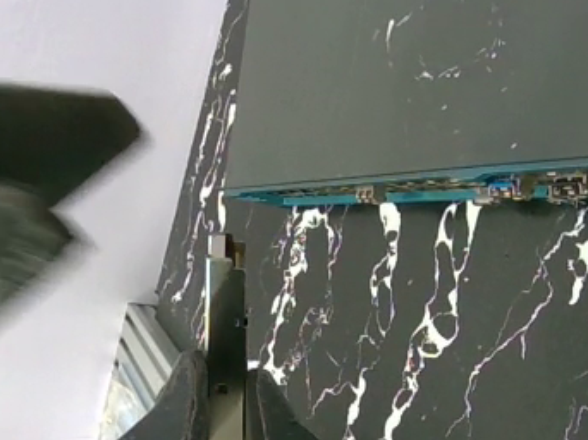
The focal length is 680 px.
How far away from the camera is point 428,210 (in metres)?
0.359

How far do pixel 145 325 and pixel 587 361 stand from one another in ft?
1.629

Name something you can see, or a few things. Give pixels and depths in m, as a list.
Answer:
- plug [226,428]: 0.133 m
- switch [568,188]: 0.252 m

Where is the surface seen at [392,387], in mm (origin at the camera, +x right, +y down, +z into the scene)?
(52, 90, 357)

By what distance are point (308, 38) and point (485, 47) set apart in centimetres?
14.6

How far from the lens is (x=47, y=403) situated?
0.734 m

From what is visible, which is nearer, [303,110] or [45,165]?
[45,165]

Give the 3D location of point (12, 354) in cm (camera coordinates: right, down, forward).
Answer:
(-30.6, 14.6, 70.0)

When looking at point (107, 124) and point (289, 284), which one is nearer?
point (107, 124)

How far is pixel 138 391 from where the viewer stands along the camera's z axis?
0.666 m

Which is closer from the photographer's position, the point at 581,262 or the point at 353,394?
the point at 581,262

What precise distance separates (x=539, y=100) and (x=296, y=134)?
0.170 meters

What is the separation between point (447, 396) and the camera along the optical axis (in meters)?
0.324

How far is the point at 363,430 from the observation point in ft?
1.219

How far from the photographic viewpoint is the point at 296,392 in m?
0.434

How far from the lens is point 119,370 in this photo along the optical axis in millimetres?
734

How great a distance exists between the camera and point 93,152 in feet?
0.475
